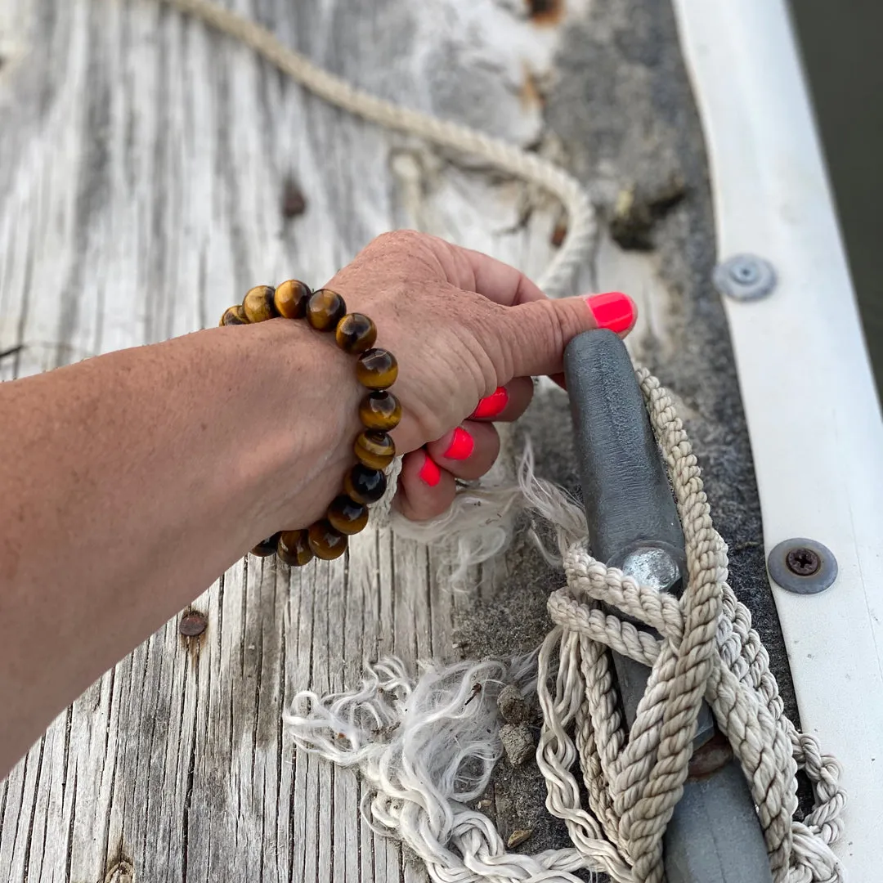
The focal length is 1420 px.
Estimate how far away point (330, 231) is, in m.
0.531
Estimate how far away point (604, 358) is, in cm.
41.1
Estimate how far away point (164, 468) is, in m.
0.346
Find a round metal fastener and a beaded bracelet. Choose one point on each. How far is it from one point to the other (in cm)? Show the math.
Round metal fastener: at (803, 566), depth ≈ 42.2 cm
Beaded bracelet: at (368, 411), depth ≈ 38.1 cm
Gap across the image ≈ 13.5 cm
Depth gap = 42.2 − 38.1 = 4.1 cm
Total distance = √(gap across the image² + depth gap²) = √(13.5² + 4.1²) = 14.1 cm
